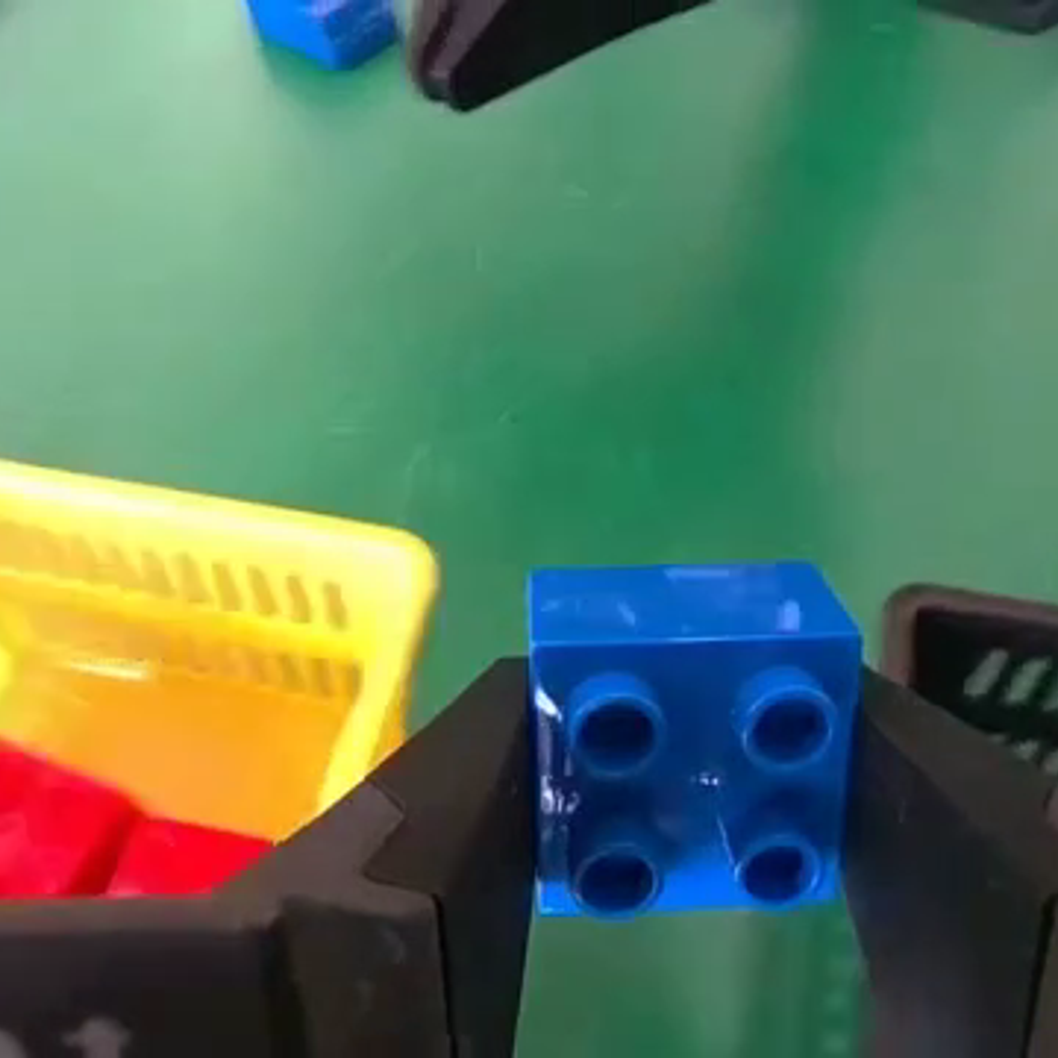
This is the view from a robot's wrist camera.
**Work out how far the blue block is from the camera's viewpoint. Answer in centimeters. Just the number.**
8.8

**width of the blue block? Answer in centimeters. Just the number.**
3.0

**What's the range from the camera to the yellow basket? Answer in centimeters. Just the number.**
20.1

